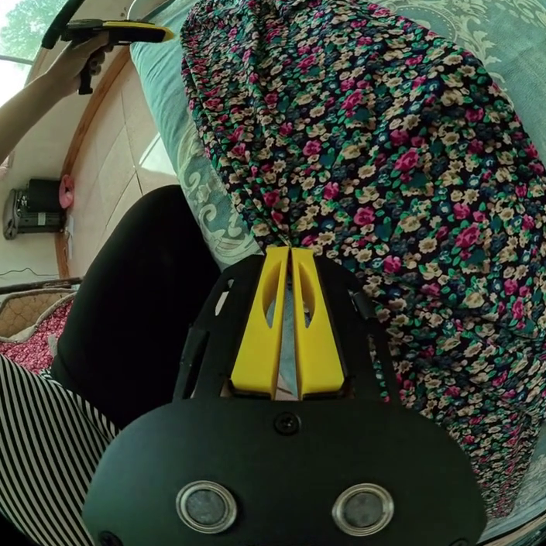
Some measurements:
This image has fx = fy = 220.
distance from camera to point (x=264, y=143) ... 9 inches
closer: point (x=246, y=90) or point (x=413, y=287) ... point (x=413, y=287)
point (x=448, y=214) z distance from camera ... 6 inches
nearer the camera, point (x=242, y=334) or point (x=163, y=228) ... point (x=242, y=334)
